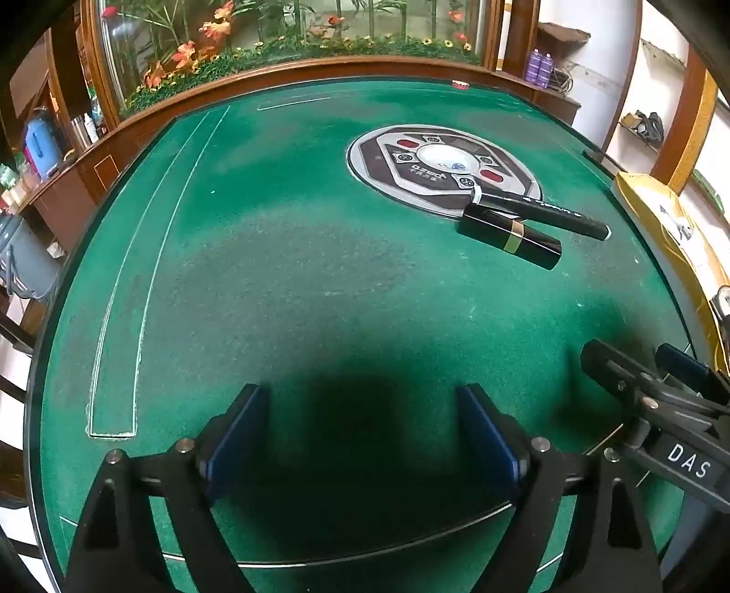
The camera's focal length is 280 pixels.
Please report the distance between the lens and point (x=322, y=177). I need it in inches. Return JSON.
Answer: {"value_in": 8.5}
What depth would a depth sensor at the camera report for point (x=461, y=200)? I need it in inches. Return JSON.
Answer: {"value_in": 7.8}
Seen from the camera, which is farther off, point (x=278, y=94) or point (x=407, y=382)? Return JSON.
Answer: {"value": "point (x=278, y=94)"}
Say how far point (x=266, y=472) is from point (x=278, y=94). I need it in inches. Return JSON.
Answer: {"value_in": 22.6}
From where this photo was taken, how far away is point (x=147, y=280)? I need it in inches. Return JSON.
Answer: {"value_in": 6.2}
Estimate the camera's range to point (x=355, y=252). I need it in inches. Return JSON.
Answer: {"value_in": 6.6}
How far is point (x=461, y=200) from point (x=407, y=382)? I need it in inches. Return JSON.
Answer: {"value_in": 5.9}
